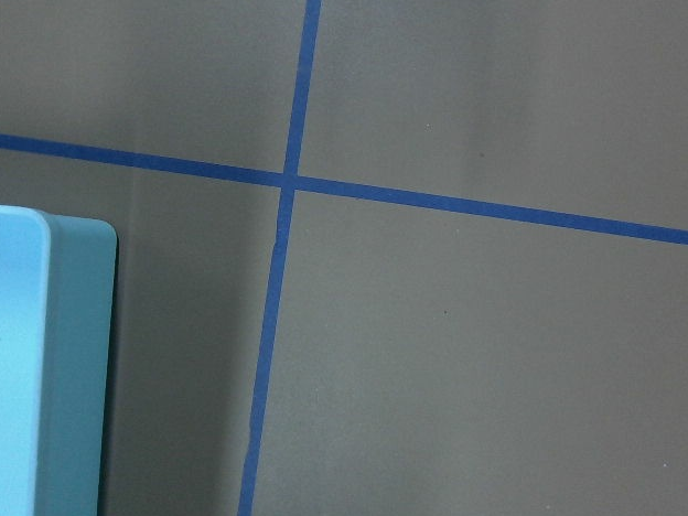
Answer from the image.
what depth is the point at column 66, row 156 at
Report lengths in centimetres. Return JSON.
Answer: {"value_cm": 36.5}
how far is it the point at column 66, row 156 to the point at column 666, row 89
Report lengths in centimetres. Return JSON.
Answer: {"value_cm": 43.8}
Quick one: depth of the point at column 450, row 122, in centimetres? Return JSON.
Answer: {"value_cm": 36.8}
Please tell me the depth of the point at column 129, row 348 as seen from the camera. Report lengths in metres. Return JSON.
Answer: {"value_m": 0.377}
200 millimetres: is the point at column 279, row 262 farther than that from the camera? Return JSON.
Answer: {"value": true}
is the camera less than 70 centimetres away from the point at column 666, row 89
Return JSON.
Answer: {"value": true}
